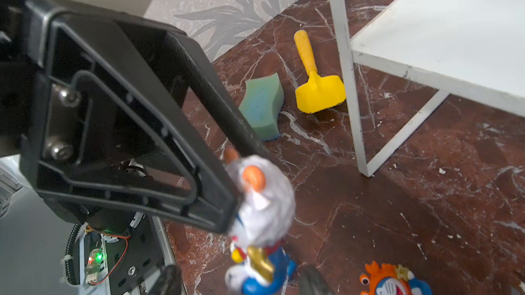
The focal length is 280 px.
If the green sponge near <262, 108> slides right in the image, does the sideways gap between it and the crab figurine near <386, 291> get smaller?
yes
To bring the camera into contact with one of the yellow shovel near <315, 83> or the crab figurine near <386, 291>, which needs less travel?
the crab figurine
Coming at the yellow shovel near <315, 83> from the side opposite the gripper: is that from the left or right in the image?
right
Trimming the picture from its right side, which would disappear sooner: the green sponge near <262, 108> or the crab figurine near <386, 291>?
the crab figurine
